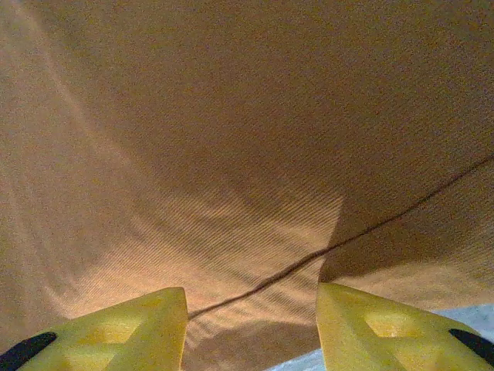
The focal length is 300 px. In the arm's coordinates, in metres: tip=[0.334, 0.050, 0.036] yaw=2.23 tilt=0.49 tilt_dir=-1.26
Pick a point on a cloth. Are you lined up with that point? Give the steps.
Cloth: pixel (239, 152)
Going straight down, the gripper lands at: (268, 277)
Offset right in the image ≈ -0.009 m
Offset up in the image ≈ 0.044 m
Image right, in the arm's axes = (cos(yaw), sin(yaw)) = (cos(2.23), sin(2.23)) = (-0.612, 0.790)
Image up, in the arm's axes = (-sin(yaw), cos(yaw)) = (-0.790, -0.612)
Move = offset right * image right + offset up * image up = -0.009 * (-0.612, 0.790) + 0.044 * (-0.790, -0.612) = (-0.029, -0.034) m
Goal = tip + move = (0.334, 0.050) + (-0.029, -0.034) = (0.305, 0.016) m
Length of the move = sqrt((-0.029)^2 + (-0.034)^2) = 0.045 m
Lined up (within 0.02 m)? 0.045 >= 0.02, so no
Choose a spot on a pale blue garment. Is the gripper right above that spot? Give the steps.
Pale blue garment: pixel (479, 317)
Going straight down, the gripper lands at: (268, 277)
Offset right in the image ≈ 0.062 m
Offset up in the image ≈ -0.001 m
Image right, in the arm's axes = (cos(yaw), sin(yaw)) = (cos(2.23), sin(2.23)) = (-0.612, 0.790)
Image up, in the arm's axes = (-sin(yaw), cos(yaw)) = (-0.790, -0.612)
Move = offset right * image right + offset up * image up = 0.062 * (-0.612, 0.790) + (-0.001) * (-0.790, -0.612) = (-0.037, 0.050) m
Goal = tip + move = (0.334, 0.050) + (-0.037, 0.050) = (0.297, 0.100) m
Length of the move = sqrt((-0.037)^2 + 0.050^2) = 0.062 m
Lined up (within 0.02 m)? 0.062 >= 0.02, so no
